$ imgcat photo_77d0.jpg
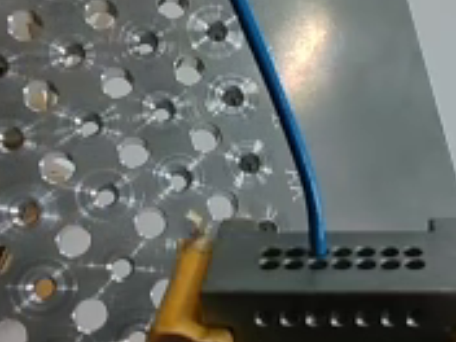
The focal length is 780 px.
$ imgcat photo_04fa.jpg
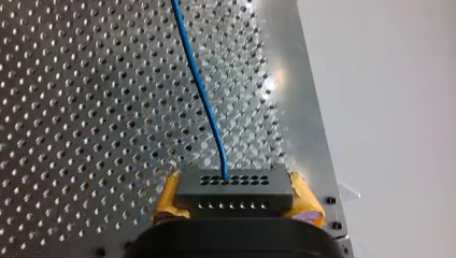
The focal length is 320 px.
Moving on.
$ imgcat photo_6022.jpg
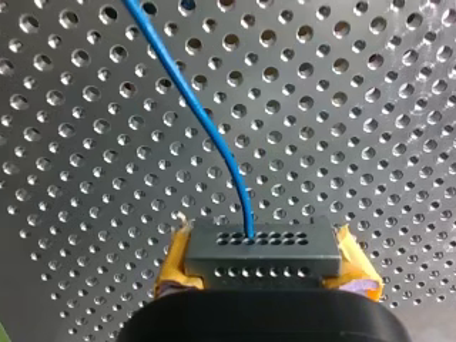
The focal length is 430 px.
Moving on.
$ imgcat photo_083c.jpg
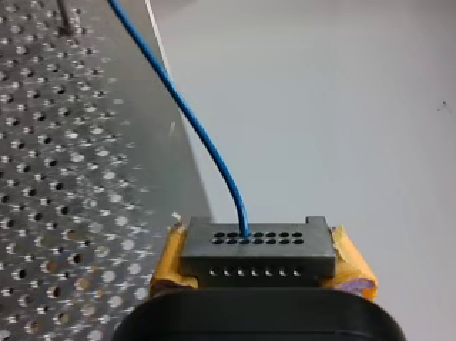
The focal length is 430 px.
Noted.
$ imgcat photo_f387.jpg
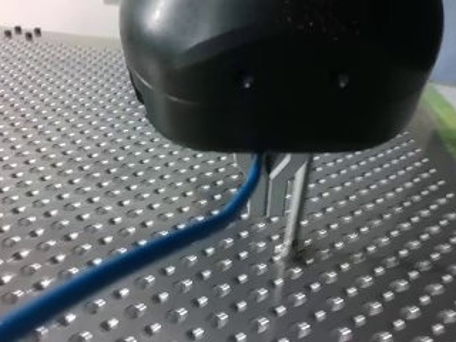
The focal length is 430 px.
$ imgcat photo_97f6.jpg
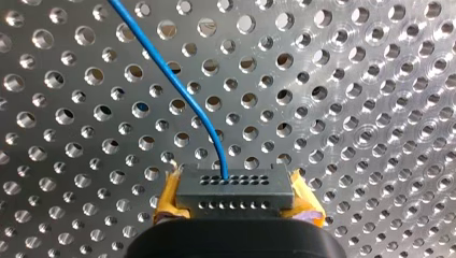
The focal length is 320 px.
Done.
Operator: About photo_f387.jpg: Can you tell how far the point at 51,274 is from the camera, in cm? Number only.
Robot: 22.7
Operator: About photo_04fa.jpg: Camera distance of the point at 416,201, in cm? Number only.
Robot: 42.4
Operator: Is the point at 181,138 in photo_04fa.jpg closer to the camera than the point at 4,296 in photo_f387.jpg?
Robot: No.
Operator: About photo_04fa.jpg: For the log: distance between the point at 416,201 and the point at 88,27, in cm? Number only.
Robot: 46.6
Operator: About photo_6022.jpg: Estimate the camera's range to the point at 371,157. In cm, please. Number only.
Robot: 27.5
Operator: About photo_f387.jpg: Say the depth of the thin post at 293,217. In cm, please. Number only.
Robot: 24.7
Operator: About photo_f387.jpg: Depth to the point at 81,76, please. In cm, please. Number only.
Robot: 50.3
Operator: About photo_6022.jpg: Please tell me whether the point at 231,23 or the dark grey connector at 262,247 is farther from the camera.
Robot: point at 231,23
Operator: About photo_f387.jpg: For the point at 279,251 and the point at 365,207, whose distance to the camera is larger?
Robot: point at 365,207
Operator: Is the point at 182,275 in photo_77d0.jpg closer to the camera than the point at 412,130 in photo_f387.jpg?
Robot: Yes.
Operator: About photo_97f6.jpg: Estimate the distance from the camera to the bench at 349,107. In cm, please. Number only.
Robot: 19.0
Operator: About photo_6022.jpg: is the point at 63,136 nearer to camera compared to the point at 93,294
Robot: Yes.
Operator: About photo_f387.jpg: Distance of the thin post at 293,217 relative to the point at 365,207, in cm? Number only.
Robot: 9.2
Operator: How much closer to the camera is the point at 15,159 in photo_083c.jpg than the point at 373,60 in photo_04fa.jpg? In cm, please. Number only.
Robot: 9.2
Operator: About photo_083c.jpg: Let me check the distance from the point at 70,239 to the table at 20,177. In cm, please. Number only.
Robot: 6.3
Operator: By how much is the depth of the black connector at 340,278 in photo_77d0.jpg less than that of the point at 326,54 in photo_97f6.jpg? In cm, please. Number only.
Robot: 6.1
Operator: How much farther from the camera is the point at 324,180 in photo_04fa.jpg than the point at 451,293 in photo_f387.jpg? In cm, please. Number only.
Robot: 16.0
